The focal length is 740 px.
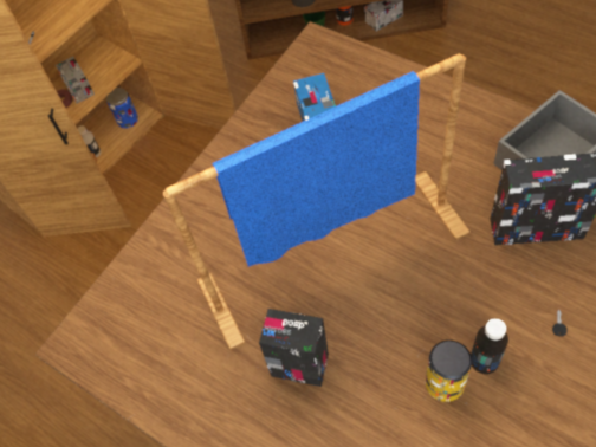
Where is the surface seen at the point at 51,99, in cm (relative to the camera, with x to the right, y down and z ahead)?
(-65.1, -32.7, 192.9)

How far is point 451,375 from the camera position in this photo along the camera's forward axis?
3.797 feet

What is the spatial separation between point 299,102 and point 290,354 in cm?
58.4

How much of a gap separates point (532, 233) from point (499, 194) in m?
0.107

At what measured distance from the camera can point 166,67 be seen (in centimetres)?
247.5

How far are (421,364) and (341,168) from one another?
15.28 inches

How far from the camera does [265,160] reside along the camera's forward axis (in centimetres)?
106.4

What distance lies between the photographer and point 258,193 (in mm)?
1115

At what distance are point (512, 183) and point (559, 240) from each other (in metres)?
0.222

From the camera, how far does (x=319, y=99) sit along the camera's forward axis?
60.24 inches

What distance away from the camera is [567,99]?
1.471 m

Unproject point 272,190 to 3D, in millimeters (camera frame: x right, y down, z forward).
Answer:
(-39, -50, 1129)

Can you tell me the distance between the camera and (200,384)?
1.313 metres

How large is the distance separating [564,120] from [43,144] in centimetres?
138.5

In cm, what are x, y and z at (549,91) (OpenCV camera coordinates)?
(86.7, -45.5, 262.0)

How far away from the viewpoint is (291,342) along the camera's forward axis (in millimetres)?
1167

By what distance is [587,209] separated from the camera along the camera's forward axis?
1304mm
